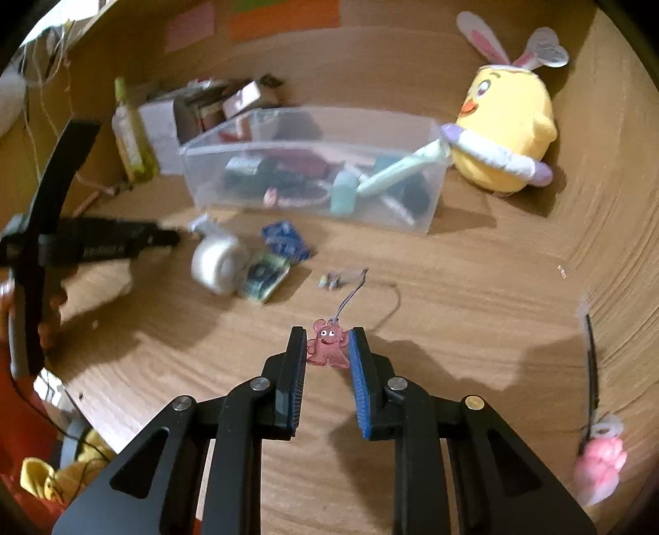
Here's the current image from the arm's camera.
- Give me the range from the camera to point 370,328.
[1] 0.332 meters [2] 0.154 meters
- [2]
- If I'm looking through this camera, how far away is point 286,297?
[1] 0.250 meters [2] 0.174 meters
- [2]
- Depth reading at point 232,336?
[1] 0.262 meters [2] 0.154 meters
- [2]
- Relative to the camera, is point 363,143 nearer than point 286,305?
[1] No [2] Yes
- [1]
